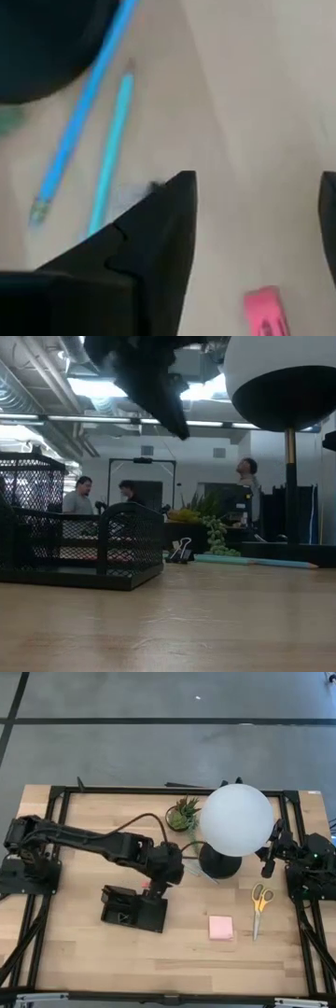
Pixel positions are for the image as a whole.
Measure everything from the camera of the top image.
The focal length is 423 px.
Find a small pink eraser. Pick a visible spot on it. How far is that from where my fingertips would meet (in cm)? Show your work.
Where the fingertips would meet: at (260, 190), depth ≈ 11.0 cm
Small pink eraser: at (266, 315), depth ≈ 23.7 cm
Ahead = object depth − fingertip depth = 23.7 − 11.0 = 12.7 cm
Right of the fingertips ≈ 1.5 cm
Down from the fingertips ≈ 9.3 cm
Distance = √(ahead² + right² + down²) = √(12.7² + 1.5² + 9.3²) = 15.8 cm
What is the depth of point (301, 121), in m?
0.251
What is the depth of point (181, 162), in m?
0.258
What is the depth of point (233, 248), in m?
0.247
